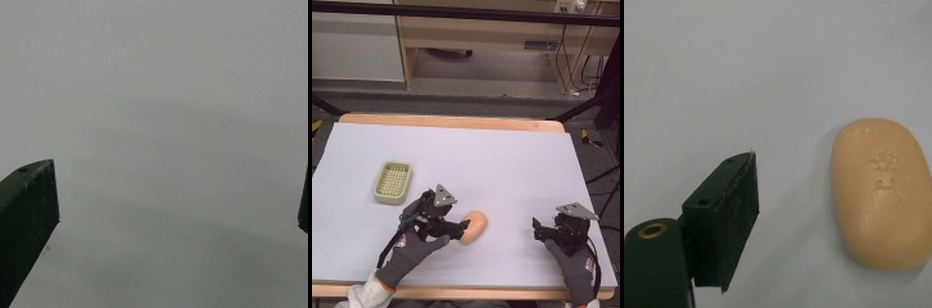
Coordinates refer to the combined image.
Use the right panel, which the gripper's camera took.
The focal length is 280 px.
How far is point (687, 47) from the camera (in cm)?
23.2
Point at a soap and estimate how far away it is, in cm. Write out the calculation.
Position in the image: (882, 191)
Edge pixels: (873, 119), (893, 270)
Span in the image = √((893 - 873)² + (270 - 119)²) = 152 px
Real span ≈ 8.8 cm
Depth = focal length × real span / span in the image = 280 × 8.8 / 152 = 16.2 cm
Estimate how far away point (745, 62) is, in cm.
22.5
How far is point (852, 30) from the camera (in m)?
0.248
